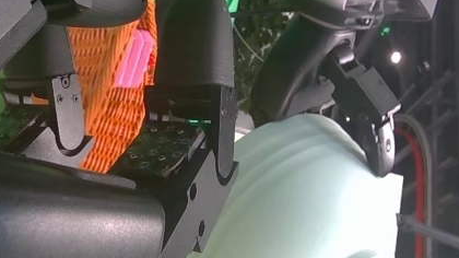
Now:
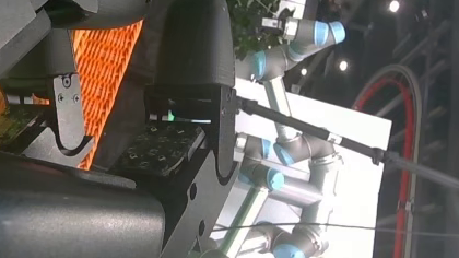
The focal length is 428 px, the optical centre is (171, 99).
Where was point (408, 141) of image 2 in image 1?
[420, 194]
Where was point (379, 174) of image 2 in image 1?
[394, 232]
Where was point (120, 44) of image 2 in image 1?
[129, 118]
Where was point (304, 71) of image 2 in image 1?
hidden
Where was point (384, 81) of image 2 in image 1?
hidden
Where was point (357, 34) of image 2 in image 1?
hidden
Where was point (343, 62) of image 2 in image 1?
hidden
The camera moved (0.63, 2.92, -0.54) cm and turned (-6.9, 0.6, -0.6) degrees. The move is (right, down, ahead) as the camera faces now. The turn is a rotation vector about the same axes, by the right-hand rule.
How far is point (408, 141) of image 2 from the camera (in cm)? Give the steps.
Same point in image 1: (420, 194)
Lens distortion: small
Corrected for the turn = (420, 194) rotated by (6.9, -0.6, 0.6) degrees = (409, 143)
Disparity in y = 143 - 141 = 2 px, too small to triangulate
Depth by eye ≈ 478.3 cm
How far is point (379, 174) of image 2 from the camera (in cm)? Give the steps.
Same point in image 1: (394, 232)
Lens distortion: small
Corrected for the turn = (394, 232) rotated by (6.9, -0.6, 0.6) degrees = (381, 179)
Disparity in y = 179 - 174 = 5 px, too small to triangulate
Depth by eye ≈ 218.1 cm
